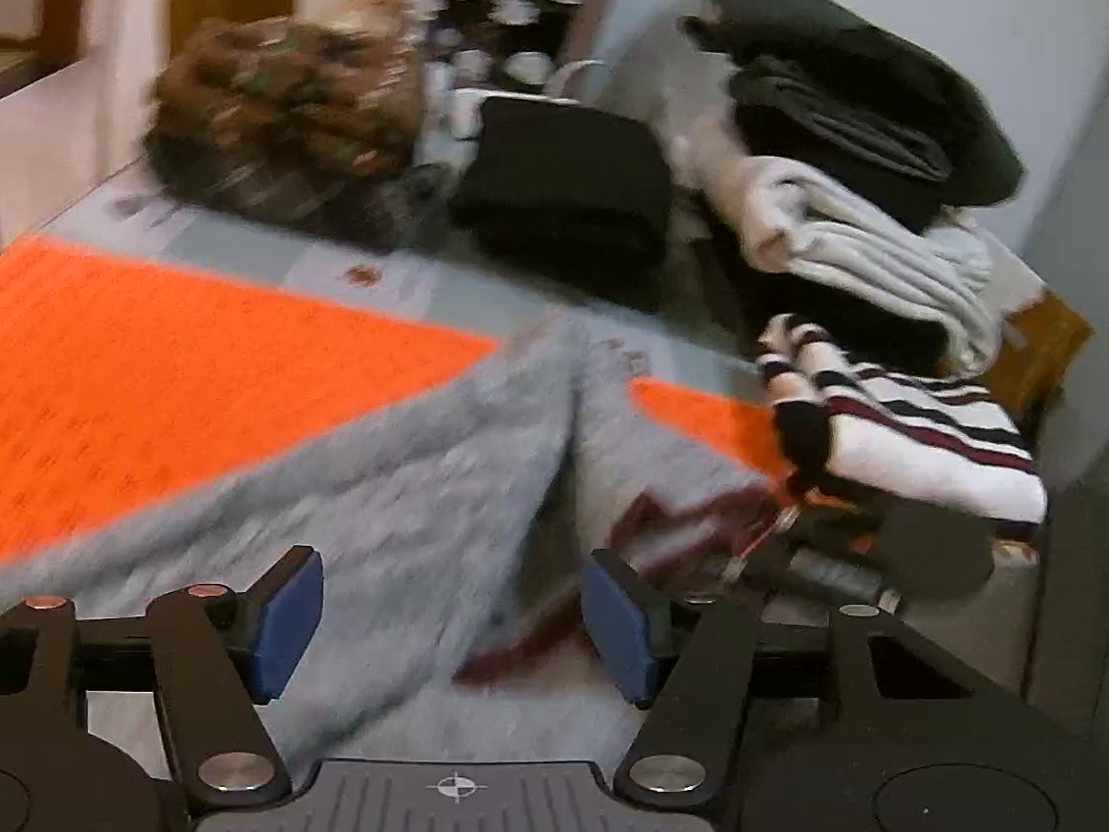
Laying a cloth over one half of the frame, right or left, which half leaves the part of the fluffy grey knitted sweater near 230,536 covered?
left

If this photo were rotated 180 degrees, would the fluffy grey knitted sweater near 230,536 end up left of centre?
no

